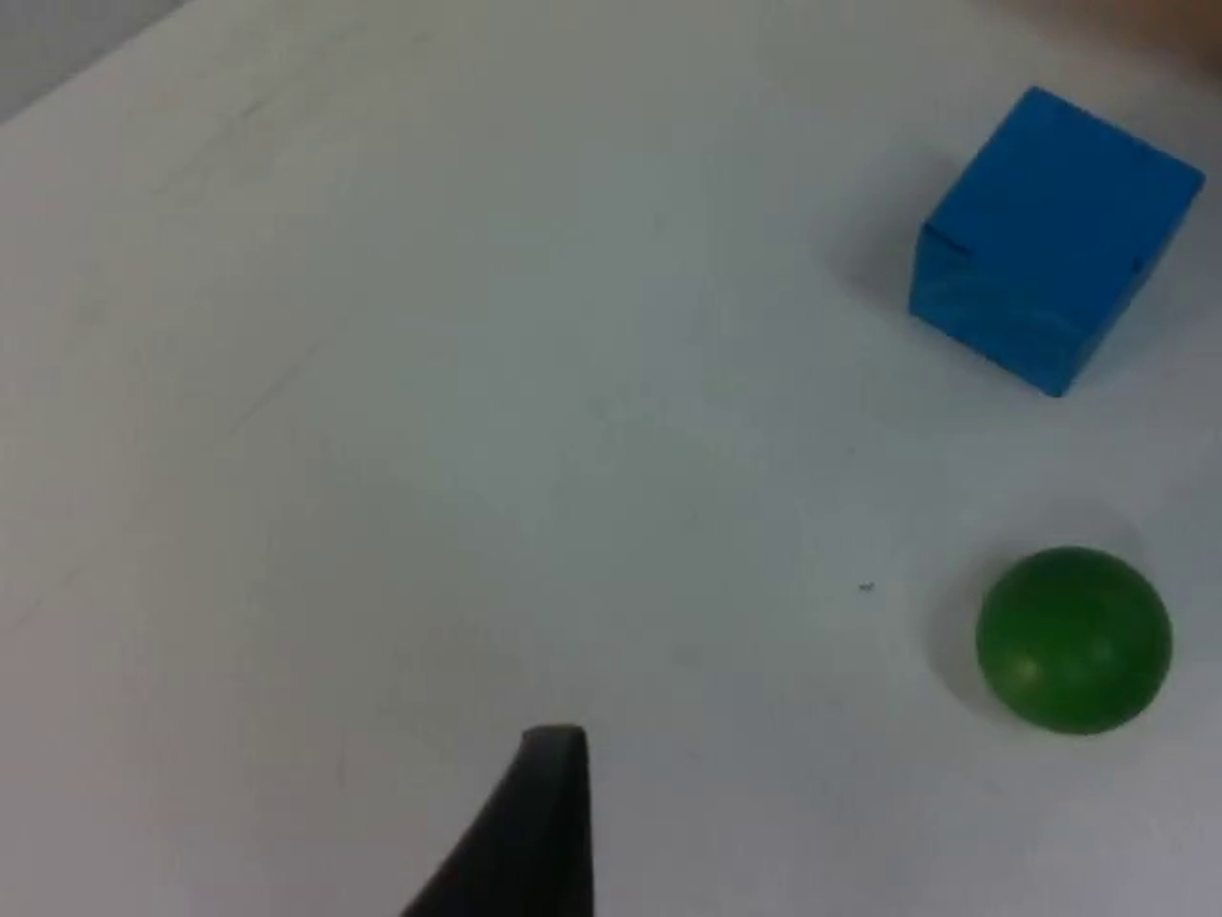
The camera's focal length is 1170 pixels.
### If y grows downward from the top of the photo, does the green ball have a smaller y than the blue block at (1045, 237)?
no

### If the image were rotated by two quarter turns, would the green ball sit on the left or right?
left

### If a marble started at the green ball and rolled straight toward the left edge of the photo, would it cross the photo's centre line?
yes

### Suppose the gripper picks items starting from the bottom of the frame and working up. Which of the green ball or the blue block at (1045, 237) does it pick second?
the blue block

